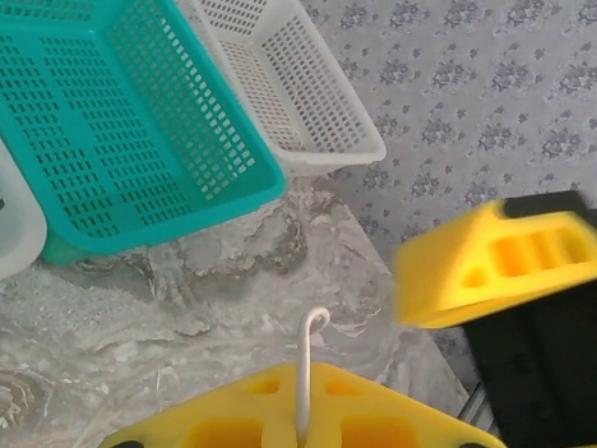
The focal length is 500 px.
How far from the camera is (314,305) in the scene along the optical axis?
630 mm

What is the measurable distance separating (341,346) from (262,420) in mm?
569

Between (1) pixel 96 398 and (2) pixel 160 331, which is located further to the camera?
(2) pixel 160 331

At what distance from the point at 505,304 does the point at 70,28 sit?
60.5cm

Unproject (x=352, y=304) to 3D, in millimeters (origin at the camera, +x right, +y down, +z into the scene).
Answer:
(73, 107, 678)

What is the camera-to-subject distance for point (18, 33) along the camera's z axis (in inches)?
20.91

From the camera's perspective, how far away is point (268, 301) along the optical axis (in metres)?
0.581

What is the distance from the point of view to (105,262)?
18.45 inches

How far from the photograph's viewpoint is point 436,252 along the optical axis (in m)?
0.130

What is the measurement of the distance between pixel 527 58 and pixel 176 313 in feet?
1.834

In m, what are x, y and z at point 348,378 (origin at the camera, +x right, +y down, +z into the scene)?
(0.008, 0.026, 0.084)

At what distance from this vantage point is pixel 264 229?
64.0cm

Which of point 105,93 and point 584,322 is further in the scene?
point 105,93

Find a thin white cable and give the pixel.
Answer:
(305,372)

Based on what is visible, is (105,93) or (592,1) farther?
(592,1)

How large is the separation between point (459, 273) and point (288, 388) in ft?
0.189

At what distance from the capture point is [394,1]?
752 mm

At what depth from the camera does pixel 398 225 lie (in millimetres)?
833
